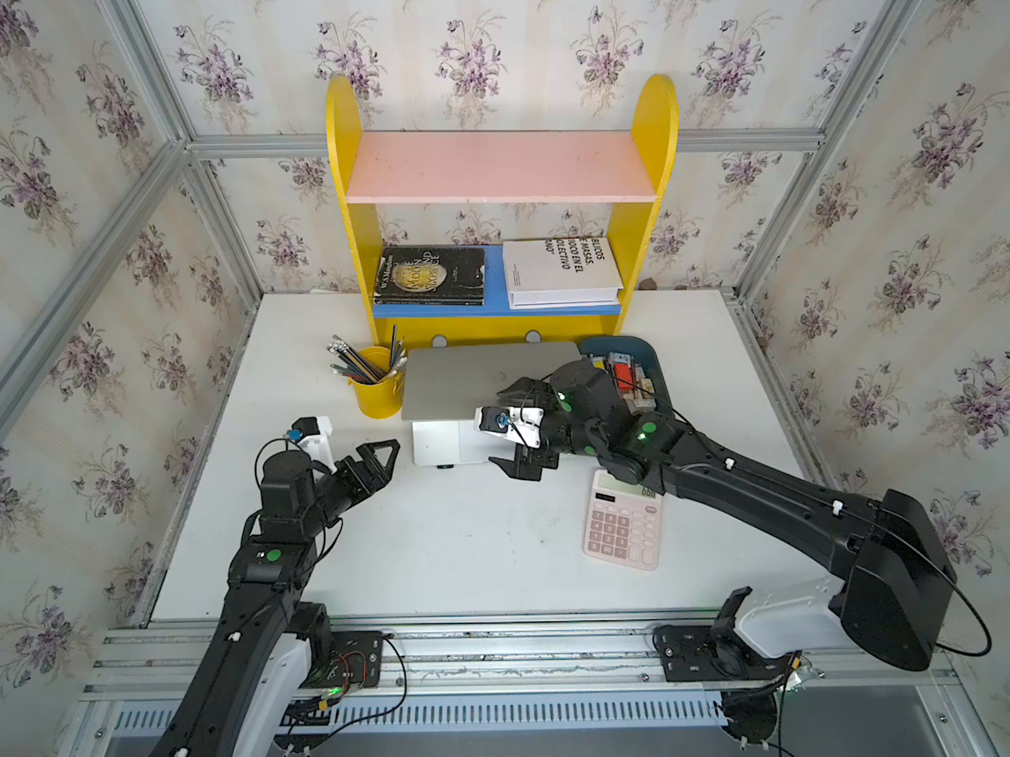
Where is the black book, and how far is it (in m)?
(455, 276), 1.036 m
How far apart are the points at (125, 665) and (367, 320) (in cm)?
64.7
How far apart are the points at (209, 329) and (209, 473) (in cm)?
31.7
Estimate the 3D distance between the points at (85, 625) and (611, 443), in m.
0.78
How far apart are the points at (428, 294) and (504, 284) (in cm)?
15.2
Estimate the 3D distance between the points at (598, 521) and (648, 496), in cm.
9.7
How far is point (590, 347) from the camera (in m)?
1.05
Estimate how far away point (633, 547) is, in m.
0.84
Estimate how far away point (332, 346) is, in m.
0.92
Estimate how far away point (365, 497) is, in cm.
71.4
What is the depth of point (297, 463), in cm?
63.3
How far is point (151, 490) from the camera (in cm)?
87.2
